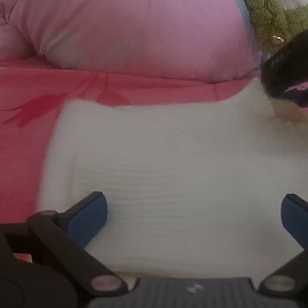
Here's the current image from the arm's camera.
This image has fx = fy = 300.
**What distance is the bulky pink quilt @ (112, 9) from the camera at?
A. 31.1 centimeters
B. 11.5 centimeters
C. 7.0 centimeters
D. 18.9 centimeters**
A.

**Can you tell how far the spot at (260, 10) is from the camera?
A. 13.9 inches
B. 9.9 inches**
A.

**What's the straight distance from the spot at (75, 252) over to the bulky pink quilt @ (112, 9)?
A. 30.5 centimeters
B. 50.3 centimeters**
A.

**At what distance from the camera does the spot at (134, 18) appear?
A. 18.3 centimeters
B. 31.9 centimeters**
B.

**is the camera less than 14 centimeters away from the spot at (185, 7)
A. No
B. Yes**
A.

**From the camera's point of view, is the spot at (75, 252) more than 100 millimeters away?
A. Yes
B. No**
B.

